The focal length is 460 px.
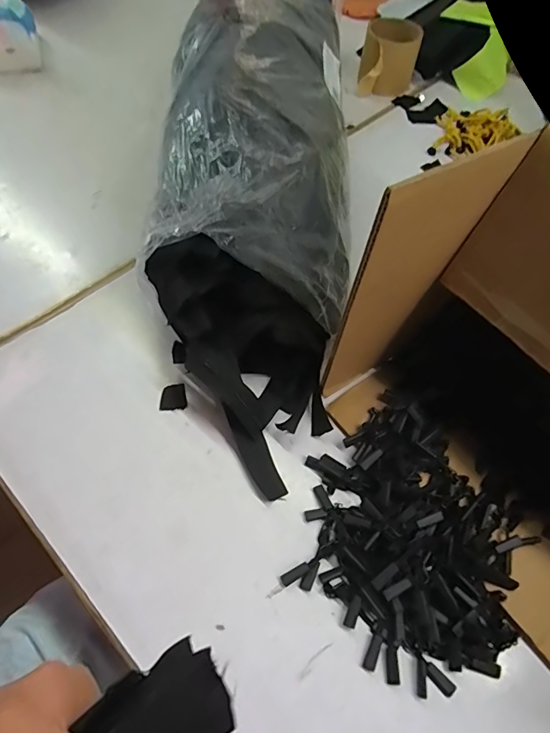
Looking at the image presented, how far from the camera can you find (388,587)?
1.149 feet

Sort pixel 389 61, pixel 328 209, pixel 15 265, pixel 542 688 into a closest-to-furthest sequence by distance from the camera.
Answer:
pixel 542 688
pixel 328 209
pixel 15 265
pixel 389 61

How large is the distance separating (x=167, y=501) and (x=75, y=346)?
18.4 centimetres

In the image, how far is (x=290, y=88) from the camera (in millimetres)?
492

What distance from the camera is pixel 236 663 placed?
33.8 cm

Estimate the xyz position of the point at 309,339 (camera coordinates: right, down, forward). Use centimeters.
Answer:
(3.3, -2.5, 43.9)

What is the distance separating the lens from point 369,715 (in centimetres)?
32.9

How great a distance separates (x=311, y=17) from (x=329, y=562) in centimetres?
70.4

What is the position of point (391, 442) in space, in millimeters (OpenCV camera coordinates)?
(105, 68, 414)

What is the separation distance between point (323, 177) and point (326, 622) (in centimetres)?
39.4

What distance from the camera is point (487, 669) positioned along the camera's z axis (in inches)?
13.53

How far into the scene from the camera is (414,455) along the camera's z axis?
410 mm

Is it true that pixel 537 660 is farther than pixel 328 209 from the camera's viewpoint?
No

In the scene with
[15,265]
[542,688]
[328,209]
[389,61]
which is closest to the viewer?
[542,688]

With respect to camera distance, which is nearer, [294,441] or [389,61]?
[294,441]

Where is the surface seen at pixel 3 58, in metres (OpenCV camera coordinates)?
(-0.412, -0.467, 0.696)

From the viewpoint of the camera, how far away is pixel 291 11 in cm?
62.1

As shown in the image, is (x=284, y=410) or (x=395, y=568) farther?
(x=284, y=410)

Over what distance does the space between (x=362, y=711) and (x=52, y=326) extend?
0.433 meters

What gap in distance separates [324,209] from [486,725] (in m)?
0.429

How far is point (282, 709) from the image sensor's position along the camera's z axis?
0.326m

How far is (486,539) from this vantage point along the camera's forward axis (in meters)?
0.375
